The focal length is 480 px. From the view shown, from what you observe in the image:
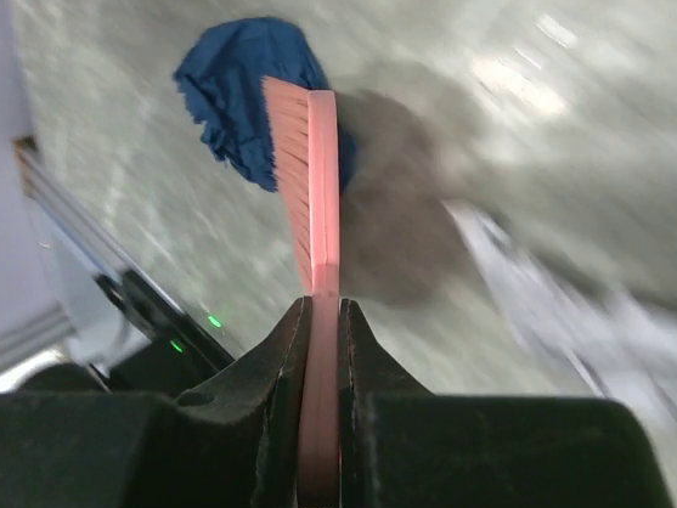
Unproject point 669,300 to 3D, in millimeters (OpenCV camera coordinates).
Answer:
(111, 16, 157)

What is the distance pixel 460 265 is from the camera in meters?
0.207

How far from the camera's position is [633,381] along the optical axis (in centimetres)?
17.8

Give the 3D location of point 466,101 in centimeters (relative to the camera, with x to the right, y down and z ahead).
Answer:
(4.6, -5.6, 17.2)

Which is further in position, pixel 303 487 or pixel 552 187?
pixel 552 187

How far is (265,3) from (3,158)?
1.451ft

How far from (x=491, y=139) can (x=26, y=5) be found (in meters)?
0.378

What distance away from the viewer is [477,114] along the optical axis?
0.172m

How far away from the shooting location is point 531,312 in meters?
0.194

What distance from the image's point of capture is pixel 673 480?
186 mm

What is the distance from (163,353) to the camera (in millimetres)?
411

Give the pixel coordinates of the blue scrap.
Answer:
(240, 82)

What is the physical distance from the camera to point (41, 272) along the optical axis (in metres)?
0.649

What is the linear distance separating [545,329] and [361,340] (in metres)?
0.122

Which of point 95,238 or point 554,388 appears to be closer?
point 554,388

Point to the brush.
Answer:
[312, 179]

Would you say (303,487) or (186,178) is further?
(186,178)

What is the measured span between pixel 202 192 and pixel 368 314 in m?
0.140

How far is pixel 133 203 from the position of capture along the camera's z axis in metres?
0.395
